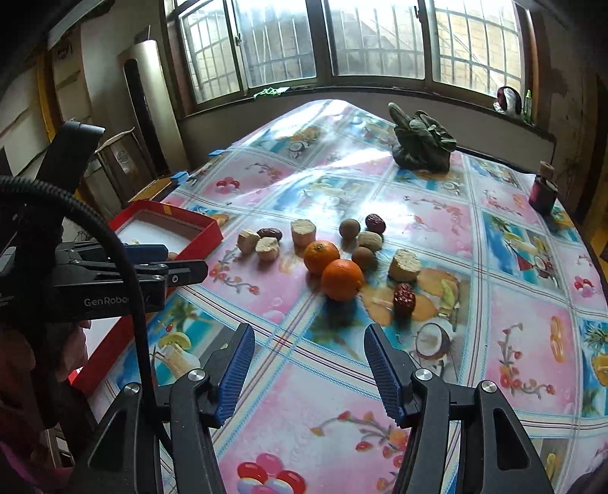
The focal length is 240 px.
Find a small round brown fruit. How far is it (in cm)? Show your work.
Location: (364, 258)
Edges: (355, 249), (374, 267)
Apparent span = √((374 - 355)² + (267 - 249)²) = 26 px
Actual span ≈ 2.5 cm
Depth = focal length · actual span / apparent span = 240 · 2.5 / 26 = 23.1 cm
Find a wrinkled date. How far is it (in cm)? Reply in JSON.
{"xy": [404, 301], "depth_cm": 17.4}
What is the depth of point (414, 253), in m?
0.228
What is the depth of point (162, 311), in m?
0.215
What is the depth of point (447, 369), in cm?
14.2
